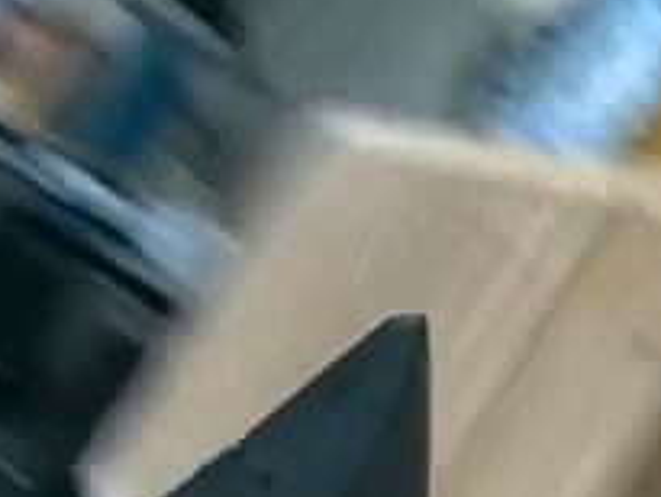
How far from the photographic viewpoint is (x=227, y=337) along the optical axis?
1.883 feet

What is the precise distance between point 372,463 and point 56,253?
384.3 centimetres

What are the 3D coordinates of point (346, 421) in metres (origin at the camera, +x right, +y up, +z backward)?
(0.002, -0.013, -0.080)

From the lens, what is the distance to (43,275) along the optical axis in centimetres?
377.9

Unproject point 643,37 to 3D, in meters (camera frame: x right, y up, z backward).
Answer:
(0.207, 0.140, -0.665)

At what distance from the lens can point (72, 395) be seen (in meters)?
2.948

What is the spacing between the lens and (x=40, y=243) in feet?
12.417

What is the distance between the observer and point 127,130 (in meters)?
4.041

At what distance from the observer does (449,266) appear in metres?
0.406

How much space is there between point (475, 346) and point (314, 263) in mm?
179

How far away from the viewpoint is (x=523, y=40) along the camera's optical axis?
0.843 metres

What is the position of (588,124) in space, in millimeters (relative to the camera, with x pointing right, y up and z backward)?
(172, 82, -675)

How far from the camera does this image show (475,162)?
1.448 ft

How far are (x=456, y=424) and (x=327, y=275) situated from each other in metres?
0.176

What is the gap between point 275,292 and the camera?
1.820 ft
